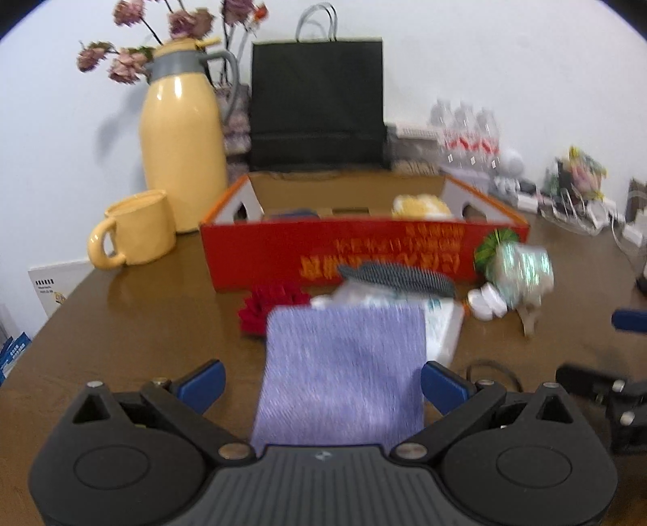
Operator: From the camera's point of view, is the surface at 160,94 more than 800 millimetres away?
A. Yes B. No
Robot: B
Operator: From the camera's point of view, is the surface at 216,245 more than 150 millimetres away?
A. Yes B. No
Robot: A
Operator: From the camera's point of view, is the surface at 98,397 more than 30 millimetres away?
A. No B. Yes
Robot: B
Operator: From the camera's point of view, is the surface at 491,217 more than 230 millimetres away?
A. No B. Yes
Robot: B
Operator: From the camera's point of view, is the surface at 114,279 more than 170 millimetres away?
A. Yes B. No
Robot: A
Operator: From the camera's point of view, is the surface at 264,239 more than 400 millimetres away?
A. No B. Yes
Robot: A
